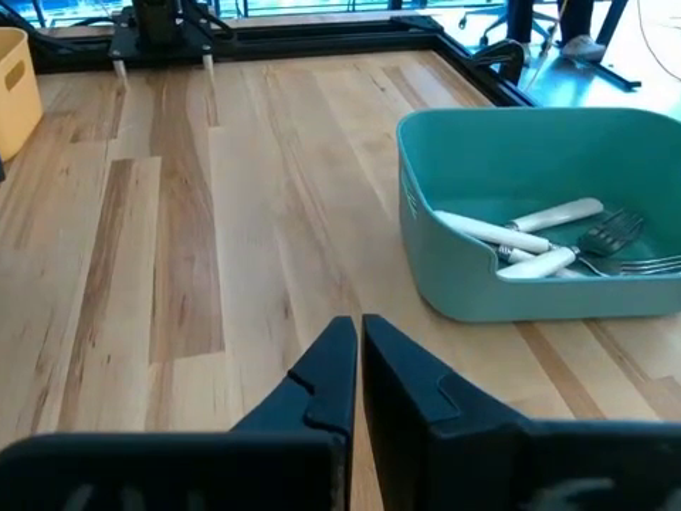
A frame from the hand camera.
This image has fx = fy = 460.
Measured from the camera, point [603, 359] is 0.279 meters away.
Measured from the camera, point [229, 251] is 0.330 meters away.
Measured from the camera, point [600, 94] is 2.780 meters away.
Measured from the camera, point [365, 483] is 0.218 meters away.
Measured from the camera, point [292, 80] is 0.555 meters away.
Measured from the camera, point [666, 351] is 0.286 meters away.
